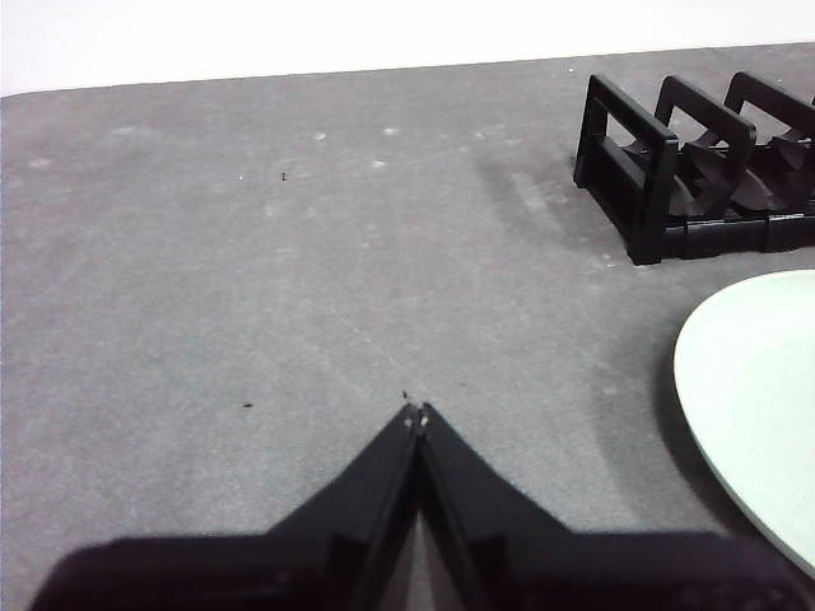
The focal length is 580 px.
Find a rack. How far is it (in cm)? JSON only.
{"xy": [688, 167], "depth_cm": 38.1}
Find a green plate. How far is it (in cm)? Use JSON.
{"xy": [758, 401], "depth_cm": 25.0}
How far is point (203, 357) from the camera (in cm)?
28.8
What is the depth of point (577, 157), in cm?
42.8
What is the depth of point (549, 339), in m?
0.294
